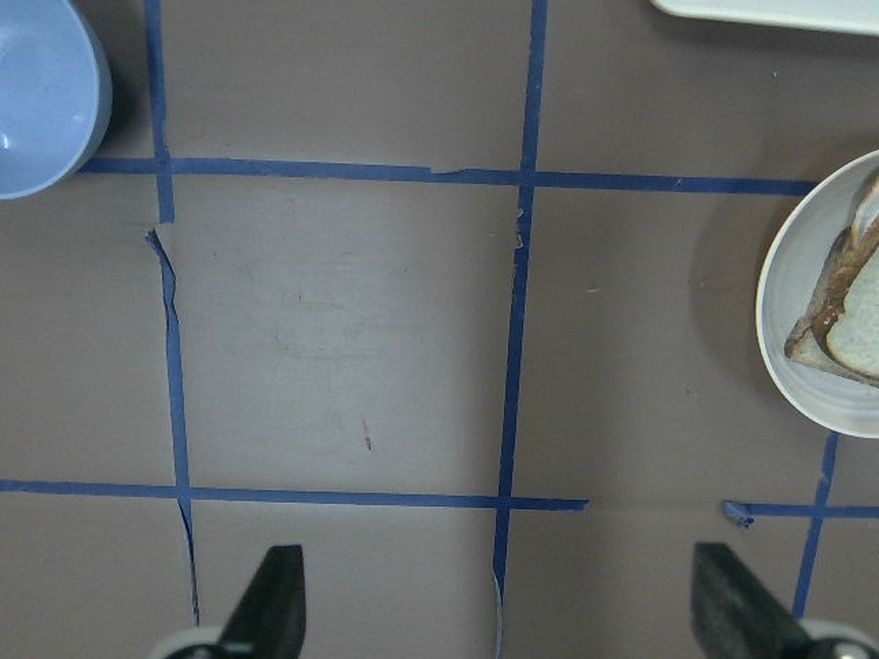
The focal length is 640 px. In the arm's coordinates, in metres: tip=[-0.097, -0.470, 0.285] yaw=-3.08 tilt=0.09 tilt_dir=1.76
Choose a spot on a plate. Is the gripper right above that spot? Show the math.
Plate: pixel (841, 404)
Where the gripper would land: (458, 330)
Error right in the picture ≈ 0.270 m
Error up in the picture ≈ -0.058 m
Picture right, in the arm's axes = (cos(yaw), sin(yaw)) = (cos(-3.08), sin(-3.08)) = (-0.998, -0.062)
Picture up, in the arm's axes = (-sin(yaw), cos(yaw)) = (0.062, -0.998)
Move = error right × picture right + error up × picture up = 0.270 × (-0.998, -0.062) + (-0.058) × (0.062, -0.998) = (-0.273, 0.041) m
Target = tip + move = (-0.097, -0.470) + (-0.273, 0.041) = (-0.370, -0.429) m
Distance to move = √((-0.273)² + 0.041²) = 0.276 m
Lined up (within 0.02 m)? 0.276 ≥ 0.02, so no
